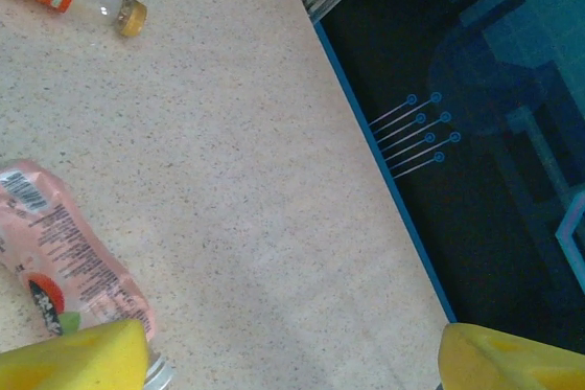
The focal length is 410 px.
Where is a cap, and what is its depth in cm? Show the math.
Pixel: (136, 19)
Opposite edges: (130, 36), (139, 2)
Apparent size = sqrt((139 - 130)^2 + (36 - 2)^2) = 35 px
Actual size ≈ 3.8 cm
Depth = focal length * actual size / apparent size = 410 * 3.8 / 35 = 44.5 cm
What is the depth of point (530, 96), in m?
0.582
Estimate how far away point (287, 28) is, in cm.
70.0
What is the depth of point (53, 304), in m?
0.287
